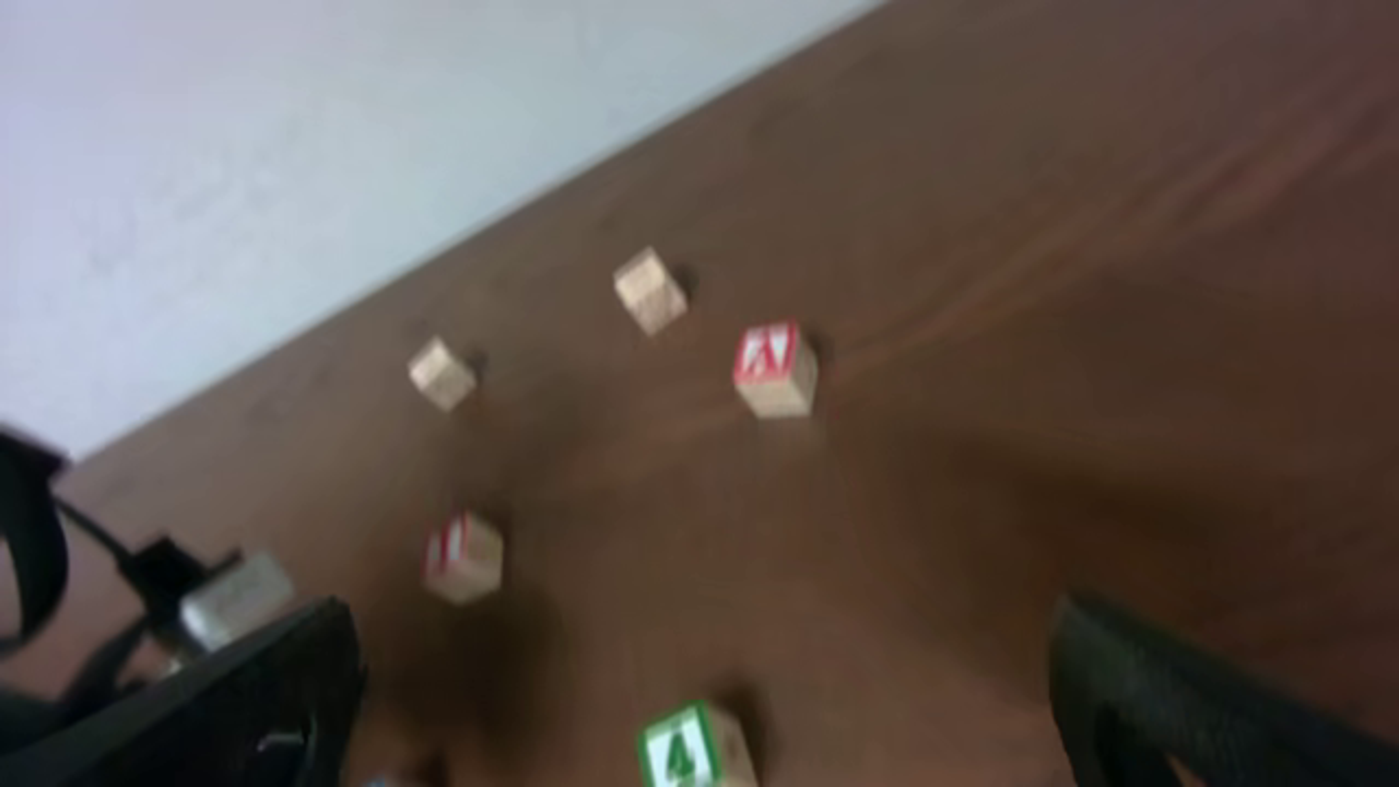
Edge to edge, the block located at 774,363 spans 4.1 cm.
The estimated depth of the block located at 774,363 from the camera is 33.7 cm.
